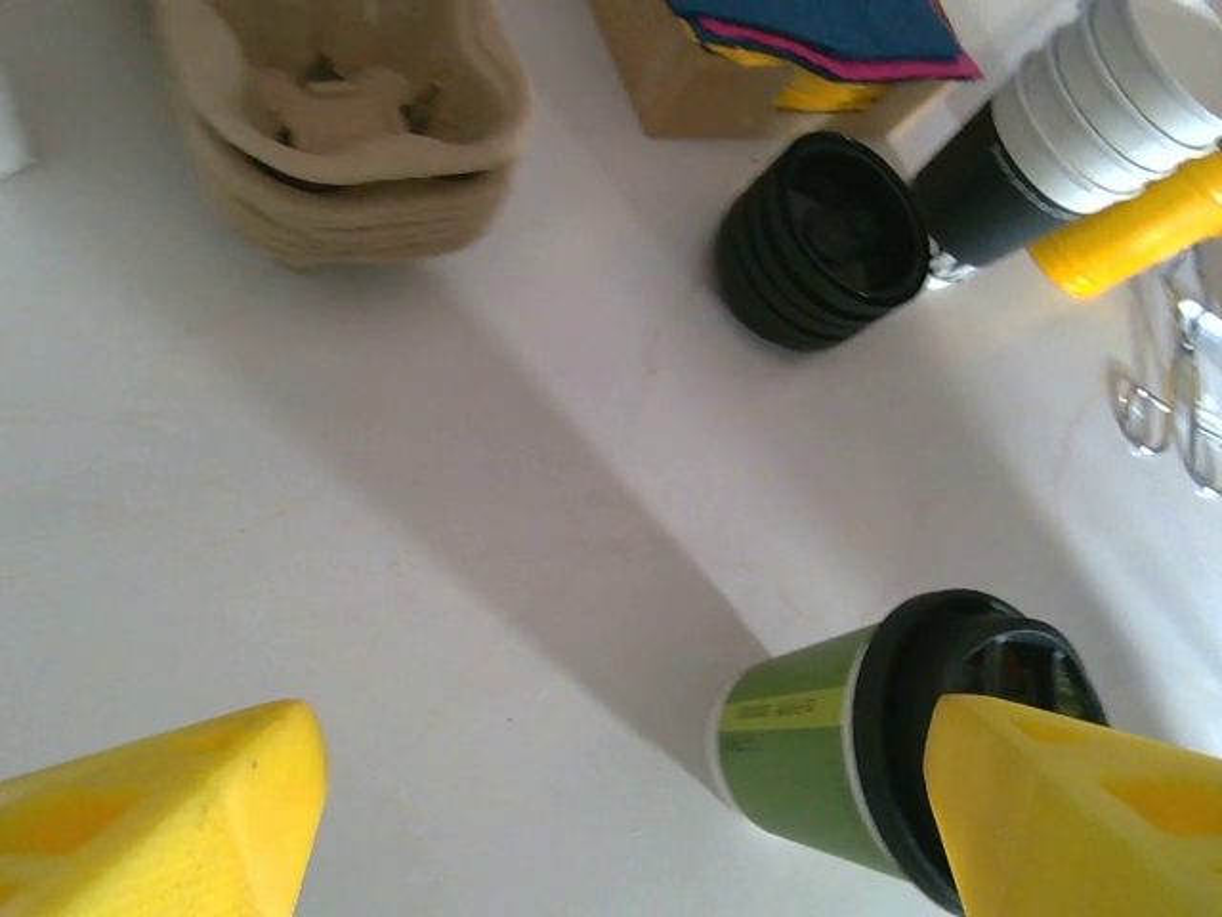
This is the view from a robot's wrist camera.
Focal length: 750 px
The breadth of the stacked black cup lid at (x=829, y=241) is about 0.100 m.
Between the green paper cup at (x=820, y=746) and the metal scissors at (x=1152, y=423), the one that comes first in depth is the green paper cup.
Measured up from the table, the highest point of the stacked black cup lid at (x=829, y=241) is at 0.067 m.
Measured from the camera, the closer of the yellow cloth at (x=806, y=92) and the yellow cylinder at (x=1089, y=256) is the yellow cloth.
